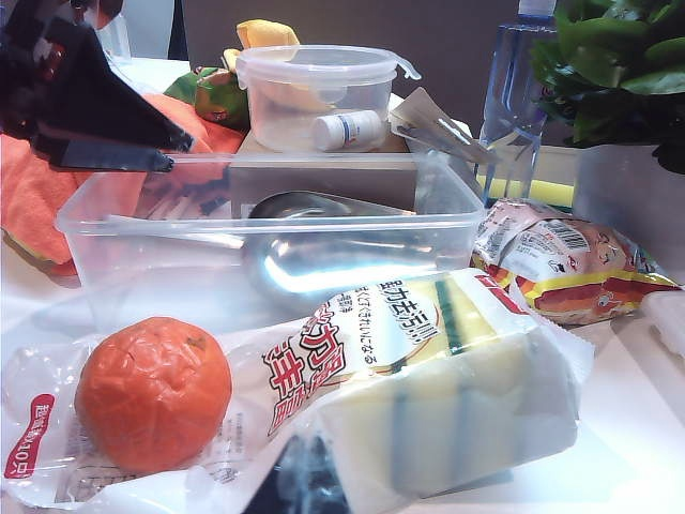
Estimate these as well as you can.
Operator: the small white bottle at [348, 132] or the sponge pack at [427, 374] nearer to camera
Robot: The closer one is the sponge pack.
Operator: pixel [483, 274] or the smaller lidded container at [322, 91] nearer to camera
Robot: The closer one is pixel [483, 274].
Operator: the box at [267, 229] or the brown carton at [322, 172] nearer to camera
Robot: The closer one is the box.
